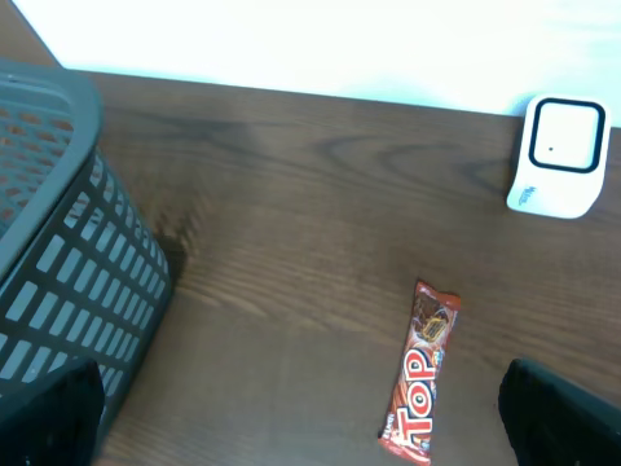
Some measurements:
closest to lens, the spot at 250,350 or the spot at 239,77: the spot at 250,350
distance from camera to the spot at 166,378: 47.7 centimeters
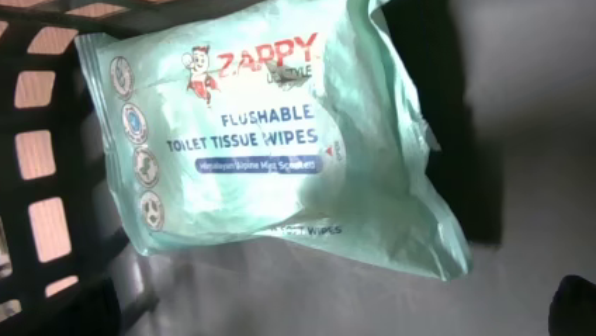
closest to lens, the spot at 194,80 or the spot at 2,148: the spot at 194,80
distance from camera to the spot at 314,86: 10.9 centimeters
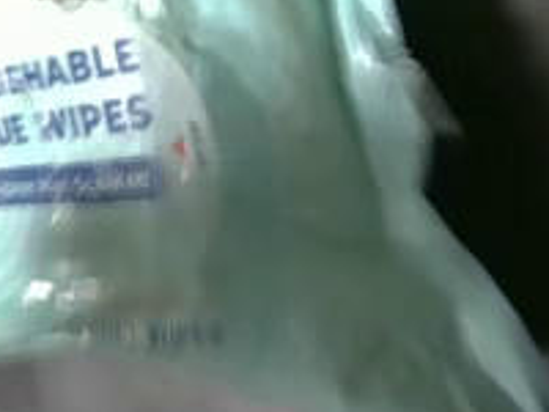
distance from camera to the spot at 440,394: 9.6 centimeters
